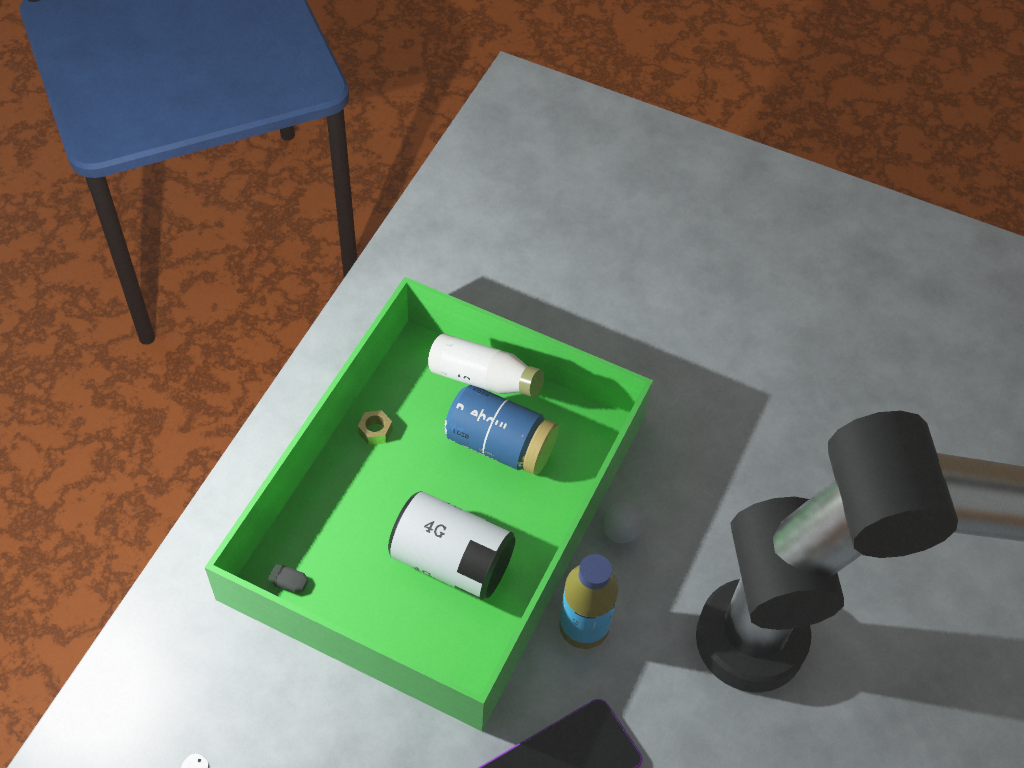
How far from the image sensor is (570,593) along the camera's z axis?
4.196 ft

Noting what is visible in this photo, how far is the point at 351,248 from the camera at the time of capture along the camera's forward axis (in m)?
2.402

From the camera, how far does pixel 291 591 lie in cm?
136.1

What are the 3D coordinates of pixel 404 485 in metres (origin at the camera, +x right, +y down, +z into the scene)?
(-0.114, 0.108, 1.441)

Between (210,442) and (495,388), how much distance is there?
1.000 m

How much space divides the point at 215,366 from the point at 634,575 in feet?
3.899

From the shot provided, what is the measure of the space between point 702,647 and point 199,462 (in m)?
1.175

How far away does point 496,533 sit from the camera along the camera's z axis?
1335 millimetres

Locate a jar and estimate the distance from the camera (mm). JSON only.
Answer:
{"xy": [500, 429], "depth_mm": 1413}

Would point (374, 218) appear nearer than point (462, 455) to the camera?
No

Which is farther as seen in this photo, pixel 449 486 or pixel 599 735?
pixel 449 486

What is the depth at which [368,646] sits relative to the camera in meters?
1.263

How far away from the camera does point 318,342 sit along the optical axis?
1543 mm

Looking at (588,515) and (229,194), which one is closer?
(588,515)

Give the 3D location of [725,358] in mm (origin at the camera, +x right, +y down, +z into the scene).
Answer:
(244, -29, 1552)

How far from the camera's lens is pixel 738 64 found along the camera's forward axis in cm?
283.8

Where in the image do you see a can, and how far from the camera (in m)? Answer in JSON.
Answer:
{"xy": [451, 545], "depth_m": 1.325}

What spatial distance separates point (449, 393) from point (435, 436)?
0.190ft

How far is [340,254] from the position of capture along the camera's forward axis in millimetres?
2517
